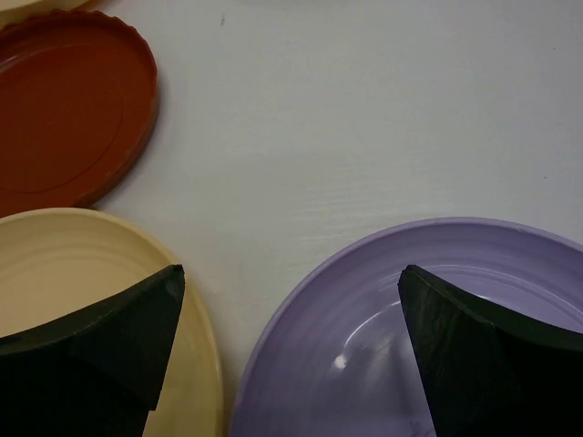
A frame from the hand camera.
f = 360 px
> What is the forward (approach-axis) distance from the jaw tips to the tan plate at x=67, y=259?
3.6 centimeters
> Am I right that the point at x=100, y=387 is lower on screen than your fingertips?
yes
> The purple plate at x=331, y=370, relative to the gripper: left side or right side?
right
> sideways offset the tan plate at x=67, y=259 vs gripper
left 12.7 centimeters
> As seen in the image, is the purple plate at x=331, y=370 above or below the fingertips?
below
